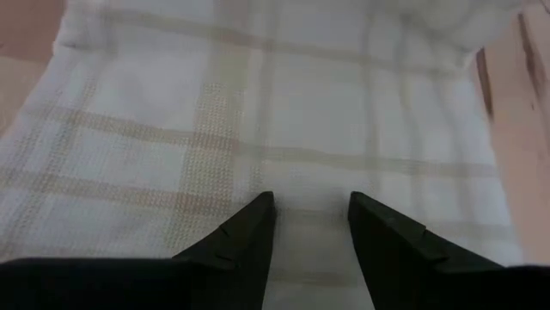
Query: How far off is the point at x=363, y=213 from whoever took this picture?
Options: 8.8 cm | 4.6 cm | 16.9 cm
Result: 8.8 cm
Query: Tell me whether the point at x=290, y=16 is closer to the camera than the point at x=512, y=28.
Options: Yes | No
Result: Yes
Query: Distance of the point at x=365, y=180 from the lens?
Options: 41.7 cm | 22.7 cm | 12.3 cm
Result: 12.3 cm
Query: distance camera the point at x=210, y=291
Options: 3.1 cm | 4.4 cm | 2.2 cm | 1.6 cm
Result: 4.4 cm
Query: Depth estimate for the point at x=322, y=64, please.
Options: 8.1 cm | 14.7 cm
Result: 14.7 cm
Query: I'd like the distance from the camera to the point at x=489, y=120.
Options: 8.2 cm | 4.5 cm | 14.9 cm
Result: 14.9 cm
